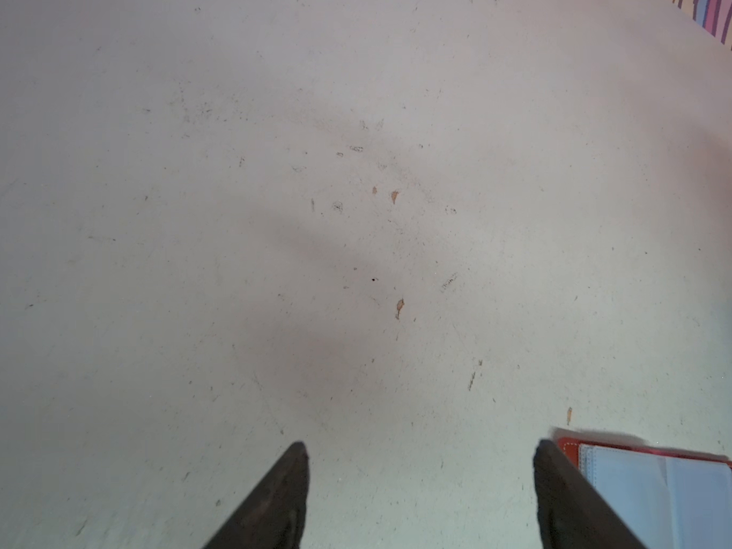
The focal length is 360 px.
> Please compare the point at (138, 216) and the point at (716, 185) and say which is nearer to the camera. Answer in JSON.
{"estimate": "point at (138, 216)"}
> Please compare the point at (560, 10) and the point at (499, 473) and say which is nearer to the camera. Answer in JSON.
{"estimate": "point at (499, 473)"}
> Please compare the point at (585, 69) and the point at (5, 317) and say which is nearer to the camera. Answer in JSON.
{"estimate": "point at (5, 317)"}
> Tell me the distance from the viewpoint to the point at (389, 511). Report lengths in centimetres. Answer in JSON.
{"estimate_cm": 17.4}
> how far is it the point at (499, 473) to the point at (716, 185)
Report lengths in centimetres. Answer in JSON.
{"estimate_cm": 34.9}
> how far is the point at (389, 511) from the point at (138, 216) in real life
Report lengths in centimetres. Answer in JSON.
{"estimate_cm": 17.3}
